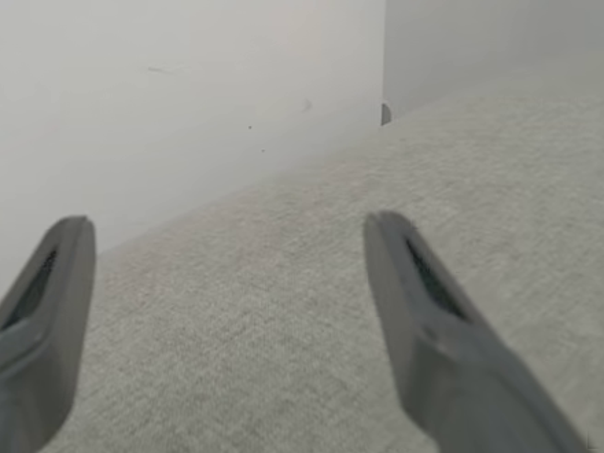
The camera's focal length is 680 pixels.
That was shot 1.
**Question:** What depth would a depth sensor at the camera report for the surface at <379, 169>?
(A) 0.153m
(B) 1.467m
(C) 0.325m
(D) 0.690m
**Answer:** C

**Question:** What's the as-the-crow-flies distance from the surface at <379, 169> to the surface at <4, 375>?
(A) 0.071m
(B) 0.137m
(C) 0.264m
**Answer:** C

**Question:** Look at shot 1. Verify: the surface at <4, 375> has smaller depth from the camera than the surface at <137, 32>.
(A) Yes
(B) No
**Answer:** A

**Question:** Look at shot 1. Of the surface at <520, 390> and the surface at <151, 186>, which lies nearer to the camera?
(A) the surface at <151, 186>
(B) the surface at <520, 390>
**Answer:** B

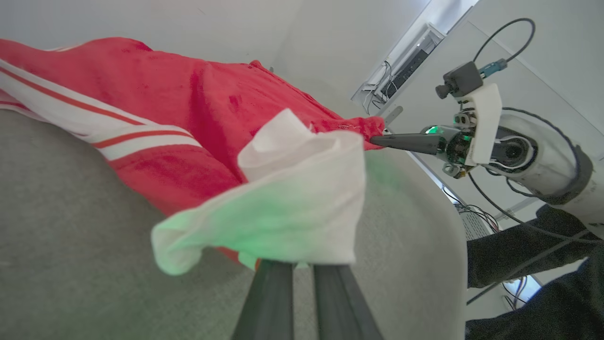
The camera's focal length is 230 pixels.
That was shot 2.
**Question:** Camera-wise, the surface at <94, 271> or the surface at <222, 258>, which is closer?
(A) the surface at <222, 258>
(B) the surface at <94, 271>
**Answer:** B

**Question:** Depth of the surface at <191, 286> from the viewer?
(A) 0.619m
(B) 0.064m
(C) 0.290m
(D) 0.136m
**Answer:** D

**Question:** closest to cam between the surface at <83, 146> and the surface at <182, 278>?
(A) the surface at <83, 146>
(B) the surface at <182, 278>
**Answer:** B

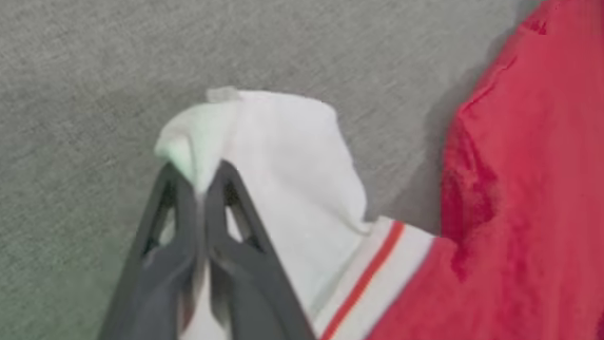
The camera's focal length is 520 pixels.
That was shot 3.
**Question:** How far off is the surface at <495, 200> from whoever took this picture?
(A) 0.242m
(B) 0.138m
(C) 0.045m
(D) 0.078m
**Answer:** A

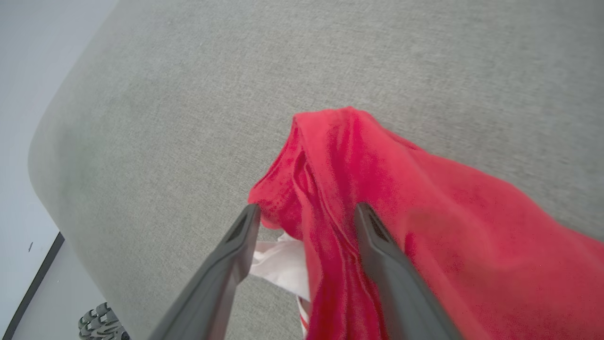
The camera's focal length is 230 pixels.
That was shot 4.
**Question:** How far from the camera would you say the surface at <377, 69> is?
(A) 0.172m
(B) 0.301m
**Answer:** A

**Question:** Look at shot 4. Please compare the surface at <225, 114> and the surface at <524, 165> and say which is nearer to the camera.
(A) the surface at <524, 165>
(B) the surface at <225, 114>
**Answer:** A

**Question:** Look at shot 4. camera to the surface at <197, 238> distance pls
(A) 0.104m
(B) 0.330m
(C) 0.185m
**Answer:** C

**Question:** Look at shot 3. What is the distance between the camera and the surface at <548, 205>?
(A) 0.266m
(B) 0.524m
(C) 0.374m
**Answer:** A

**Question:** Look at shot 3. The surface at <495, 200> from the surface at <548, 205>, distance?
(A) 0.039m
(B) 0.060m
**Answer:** A

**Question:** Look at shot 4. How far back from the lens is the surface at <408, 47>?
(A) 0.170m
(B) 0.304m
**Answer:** A

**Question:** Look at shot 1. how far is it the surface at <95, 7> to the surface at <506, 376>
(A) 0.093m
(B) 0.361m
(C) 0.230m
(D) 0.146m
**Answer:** B

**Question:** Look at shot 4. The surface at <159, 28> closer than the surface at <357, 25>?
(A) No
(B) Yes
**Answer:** A

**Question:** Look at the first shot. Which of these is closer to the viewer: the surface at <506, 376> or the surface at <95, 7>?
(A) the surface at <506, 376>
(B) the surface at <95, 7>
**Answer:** A

